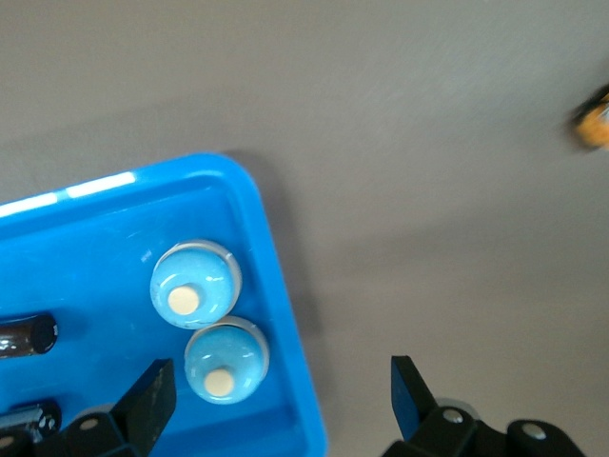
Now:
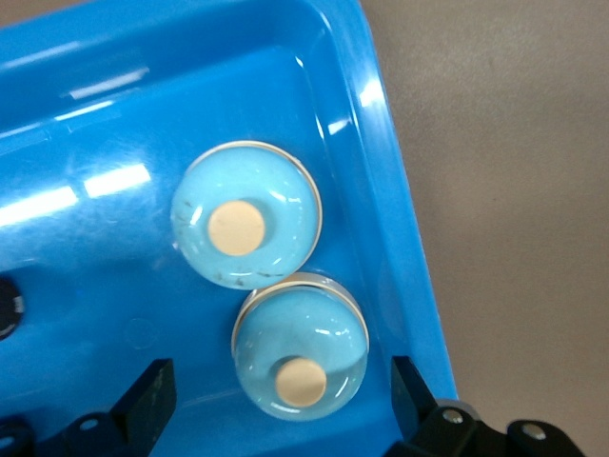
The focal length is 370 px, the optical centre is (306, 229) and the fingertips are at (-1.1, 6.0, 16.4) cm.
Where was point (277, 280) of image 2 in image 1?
[209, 324]
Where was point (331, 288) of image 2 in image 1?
[243, 326]
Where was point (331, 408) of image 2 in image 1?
[240, 397]
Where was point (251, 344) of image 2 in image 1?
[195, 359]
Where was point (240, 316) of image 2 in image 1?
[189, 342]
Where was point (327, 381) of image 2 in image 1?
[236, 381]
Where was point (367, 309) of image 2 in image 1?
[270, 337]
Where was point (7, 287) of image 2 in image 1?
[49, 319]
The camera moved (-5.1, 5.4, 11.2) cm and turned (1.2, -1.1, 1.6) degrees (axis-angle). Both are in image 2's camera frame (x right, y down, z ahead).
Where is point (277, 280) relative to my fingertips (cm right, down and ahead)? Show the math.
In image 1: (209, 324)
Lens distortion: small
With the camera's turn undone = (209, 324) rotated by (-1.2, 1.1, -1.6) degrees = (219, 334)
Parallax in x = 219 - 277 = -58 px
Pixels from centre = 219 - 306 = -87 px
Depth = (focal length * move right - pixels from centre * move ahead) / parallax = (370 * (-5.1) - (-87) * 11.2) / (-58) = (-1887 - (-974.4)) / (-58) = -912.6 / (-58) = 15.7 cm
Right of the camera = (x - centre x) * depth / focal length = (277 - 306) * 15.7 / 370 = -1.2 cm
Down from the camera = (y - centre y) * depth / focal length = (280 - 229) * 15.7 / 370 = 2.2 cm
From the fingertips = (right, down, depth) - fingertips = (-1.2, 2.2, 15.7) - (-1.1, 6.0, 16.4) = (-0.1, -3.8, -0.7) cm
Between the fingers? no
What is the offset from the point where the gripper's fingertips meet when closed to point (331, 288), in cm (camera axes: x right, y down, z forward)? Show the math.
In image 1: (243, 326)
Lens distortion: small
With the camera's turn undone = (243, 326) rotated by (-1.2, 1.1, -1.6) degrees = (253, 336)
Parallax in x = 253 - 331 = -78 px
Pixels from centre = 253 - 306 = -53 px
Depth = (focal length * move right - pixels from centre * move ahead) / parallax = (370 * (-5.1) - (-53) * 11.2) / (-78) = (-1887 - (-593.6)) / (-78) = -1293.4 / (-78) = 16.6 cm
Right of the camera = (x - centre x) * depth / focal length = (331 - 306) * 16.6 / 370 = 1.1 cm
Down from the camera = (y - centre y) * depth / focal length = (288 - 229) * 16.6 / 370 = 2.6 cm
From the fingertips = (right, down, depth) - fingertips = (1.1, 2.6, 16.6) - (-1.1, 6.0, 16.4) = (2.2, -3.4, 0.2) cm
Between the fingers? no
